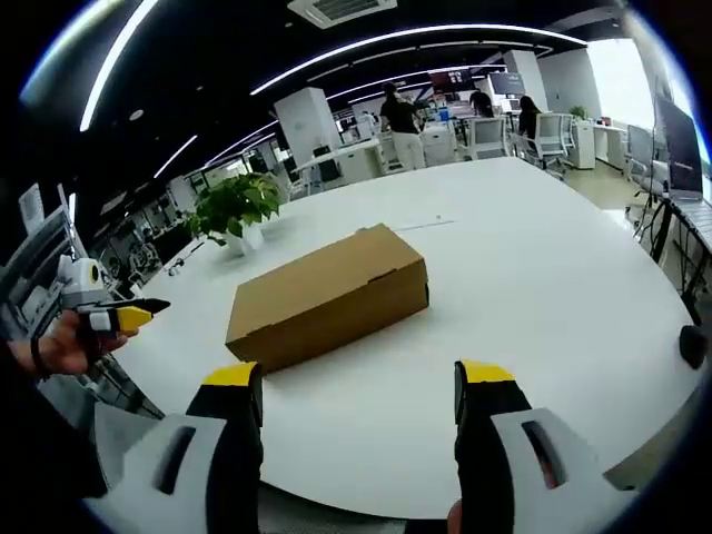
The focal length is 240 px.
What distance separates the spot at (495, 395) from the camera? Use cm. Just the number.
7.0
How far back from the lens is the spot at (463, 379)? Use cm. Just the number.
8.6
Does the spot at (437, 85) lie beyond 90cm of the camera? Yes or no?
Yes
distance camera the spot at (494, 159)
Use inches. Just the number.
34.8
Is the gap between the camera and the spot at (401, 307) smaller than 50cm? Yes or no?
Yes
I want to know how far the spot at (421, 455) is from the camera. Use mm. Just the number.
173
